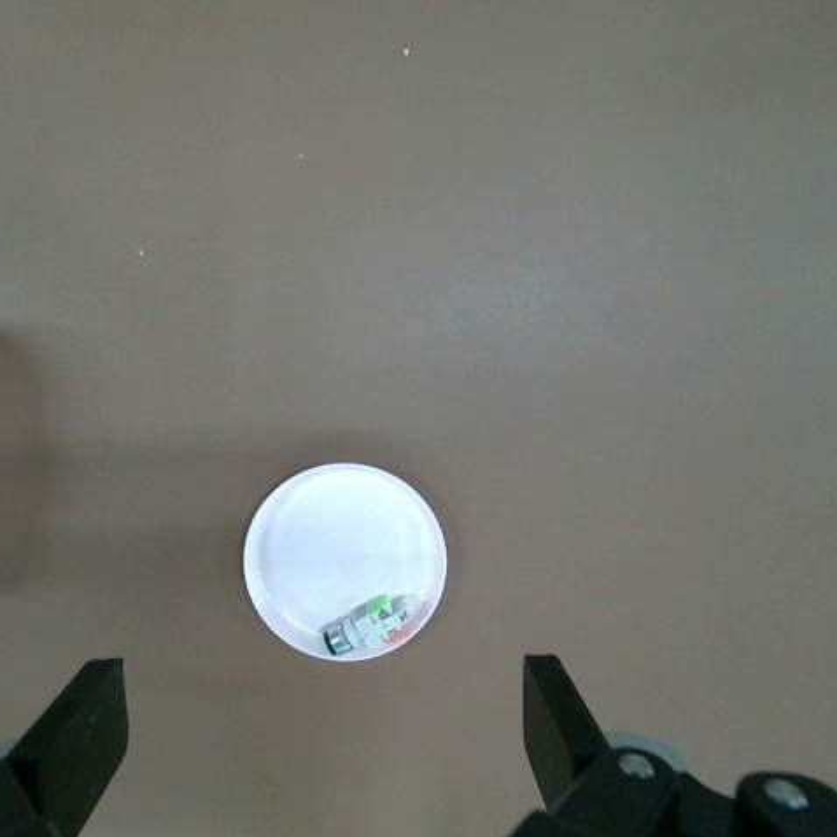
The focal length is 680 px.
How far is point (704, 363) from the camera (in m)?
0.610
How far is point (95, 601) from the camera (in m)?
0.636
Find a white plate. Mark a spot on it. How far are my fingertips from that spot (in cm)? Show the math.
Where the fingertips would meet: pixel (323, 669), depth ≈ 16.4 cm
White plate: pixel (342, 534), depth ≈ 62.8 cm
Ahead = object depth − fingertip depth = 62.8 − 16.4 = 46.4 cm
Right of the fingertips ≈ -1.3 cm
Down from the fingertips ≈ 4.4 cm
Total distance = √(ahead² + right² + down²) = √(46.4² + (-1.3)² + 4.4²) = 46.6 cm
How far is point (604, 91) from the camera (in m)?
0.590
